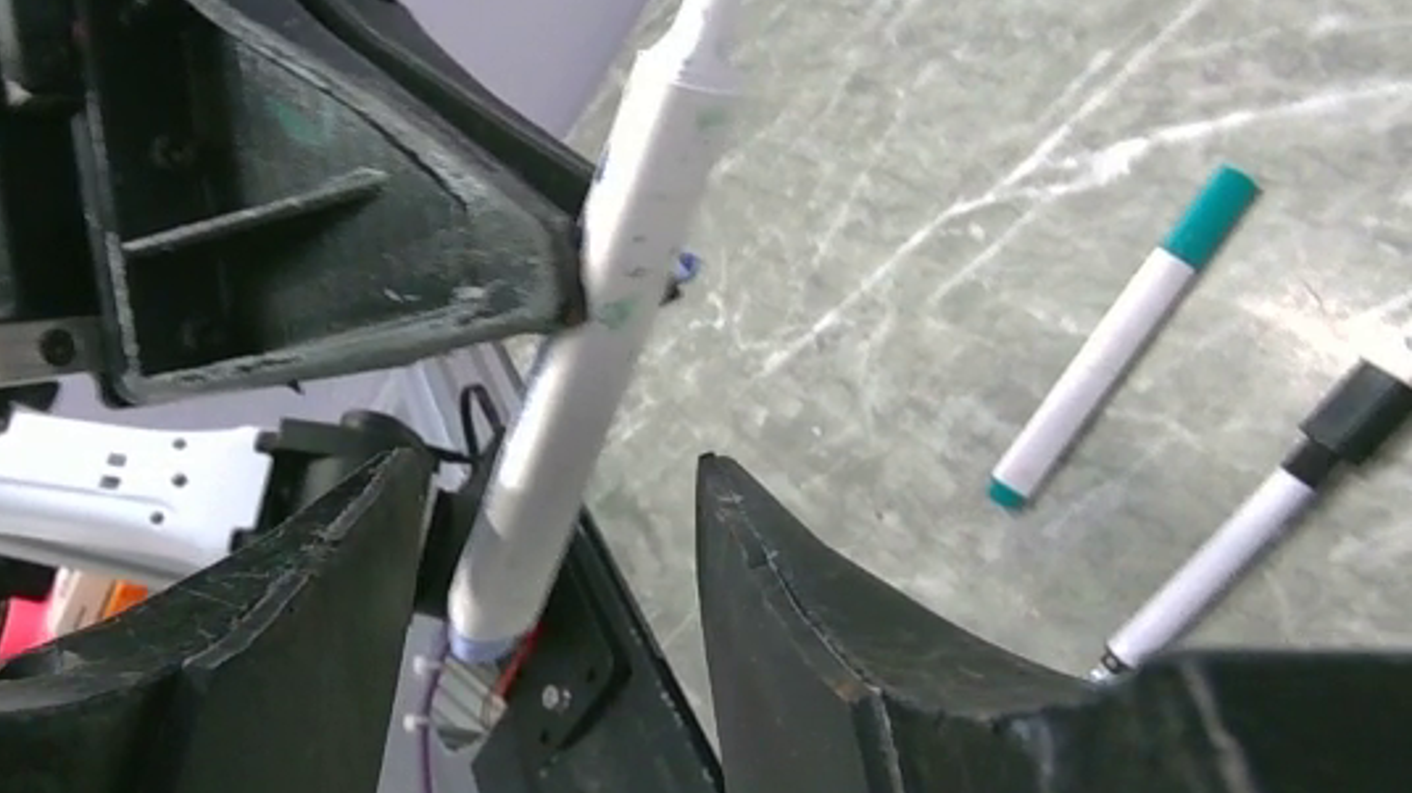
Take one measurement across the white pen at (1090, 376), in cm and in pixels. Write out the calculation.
Physical size: about 12.2 cm
Opposite edges: (998, 501), (1242, 173)
Apparent size = sqrt((1242 - 998)^2 + (501 - 173)^2) = 409 px
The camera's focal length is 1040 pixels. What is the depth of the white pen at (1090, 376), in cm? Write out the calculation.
Depth = focal length * physical size / apparent size = 1040 * 12.2 / 409 = 31.0 cm
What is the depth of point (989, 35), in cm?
41.8
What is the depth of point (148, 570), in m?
0.499
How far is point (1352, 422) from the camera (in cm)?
25.5
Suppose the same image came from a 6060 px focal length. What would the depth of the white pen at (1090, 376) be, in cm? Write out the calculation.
Depth = focal length * physical size / apparent size = 6060 * 12.2 / 409 = 180.8 cm
